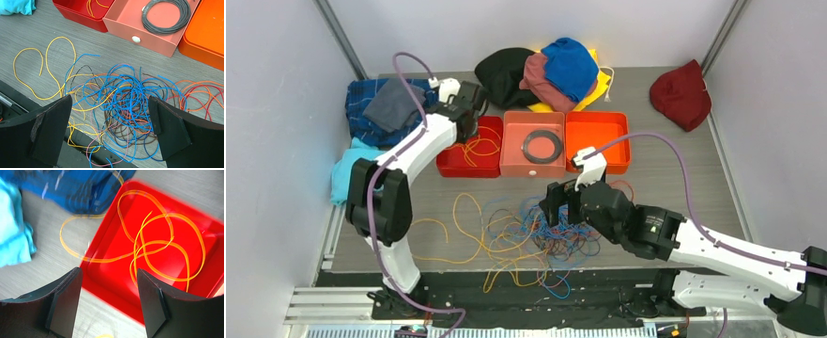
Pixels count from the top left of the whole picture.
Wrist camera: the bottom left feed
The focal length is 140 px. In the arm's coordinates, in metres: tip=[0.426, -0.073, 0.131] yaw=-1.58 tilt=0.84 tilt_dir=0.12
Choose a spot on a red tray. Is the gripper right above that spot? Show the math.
Red tray: at (105, 292)
Spot straight below the gripper: (118, 261)
Offset right in the image: about -0.021 m
Offset up in the image: about -0.055 m
Image right, in the arm's axes = (cos(yaw), sin(yaw)) = (cos(-1.58), sin(-1.58)) = (-0.009, -1.000)
Image up, in the arm's axes = (-sin(yaw), cos(yaw)) = (1.000, -0.009)
Move = offset right * image right + offset up * image up = -0.021 * (-0.009, -1.000) + (-0.055) * (1.000, -0.009) = (-0.055, 0.021) m
Target = tip + move = (0.426, -0.073) + (-0.055, 0.021) = (0.371, -0.052) m
Distance to move = sqrt((-0.055)^2 + 0.021^2) = 0.059 m
Lined up (within 0.02 m)? 0.059 >= 0.02, so no
